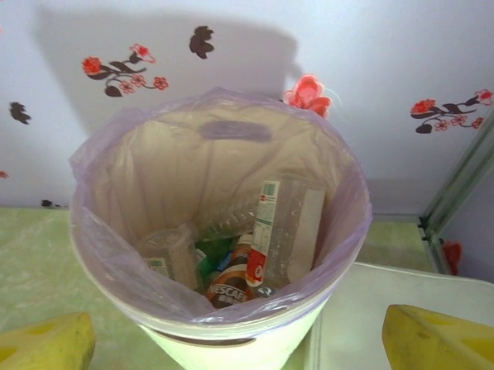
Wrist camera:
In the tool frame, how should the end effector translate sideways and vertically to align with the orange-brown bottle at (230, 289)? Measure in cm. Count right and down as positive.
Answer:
(-0.3, 17.4)
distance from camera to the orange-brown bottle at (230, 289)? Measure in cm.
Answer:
36.4
